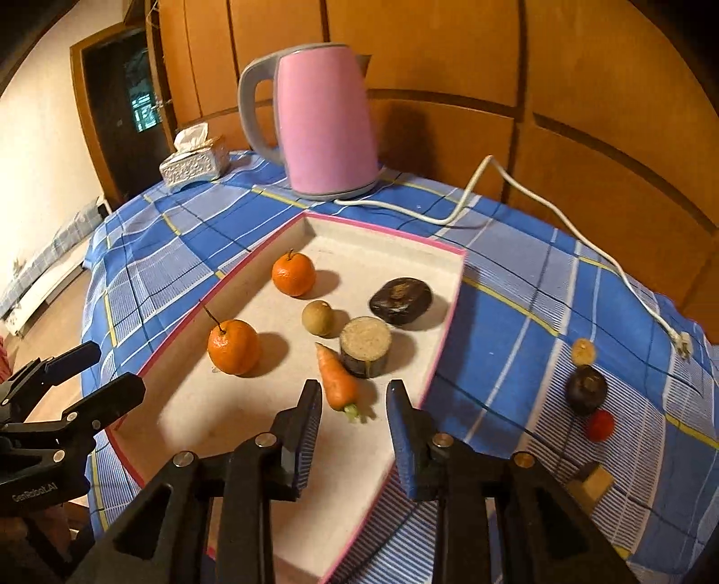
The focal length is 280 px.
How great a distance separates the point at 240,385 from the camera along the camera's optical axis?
7.49 inches

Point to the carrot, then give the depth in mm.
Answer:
(338, 381), 171 mm

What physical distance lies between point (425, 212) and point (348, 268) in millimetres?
159

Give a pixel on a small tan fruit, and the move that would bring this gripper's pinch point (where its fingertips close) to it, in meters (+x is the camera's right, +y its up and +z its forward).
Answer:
(318, 318), offset (-0.028, 0.033, 0.077)

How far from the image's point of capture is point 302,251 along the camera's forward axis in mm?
297

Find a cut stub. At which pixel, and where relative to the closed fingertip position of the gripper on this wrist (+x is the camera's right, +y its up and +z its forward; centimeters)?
(365, 346), offset (0.7, 1.5, 5.0)

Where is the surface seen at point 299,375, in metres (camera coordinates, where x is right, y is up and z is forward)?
(-0.039, -0.045, 0.196)

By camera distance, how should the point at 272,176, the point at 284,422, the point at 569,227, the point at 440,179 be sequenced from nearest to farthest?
the point at 284,422 → the point at 569,227 → the point at 440,179 → the point at 272,176

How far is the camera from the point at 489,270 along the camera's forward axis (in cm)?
26.7

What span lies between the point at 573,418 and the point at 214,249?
437mm

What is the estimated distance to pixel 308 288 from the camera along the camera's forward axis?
24.0 centimetres

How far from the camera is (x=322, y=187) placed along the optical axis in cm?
36.6

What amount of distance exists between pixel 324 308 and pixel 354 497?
135mm

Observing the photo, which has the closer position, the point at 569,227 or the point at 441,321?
the point at 441,321

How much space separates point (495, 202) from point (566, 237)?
0.124 metres

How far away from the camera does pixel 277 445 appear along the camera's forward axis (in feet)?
0.247

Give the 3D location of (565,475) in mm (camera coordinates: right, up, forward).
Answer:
(152, -116, 129)

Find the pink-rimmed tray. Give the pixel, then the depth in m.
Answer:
(443, 330), 0.191 m

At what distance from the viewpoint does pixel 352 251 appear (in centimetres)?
28.9

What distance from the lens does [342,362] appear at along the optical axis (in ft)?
0.624

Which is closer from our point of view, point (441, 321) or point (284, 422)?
point (284, 422)
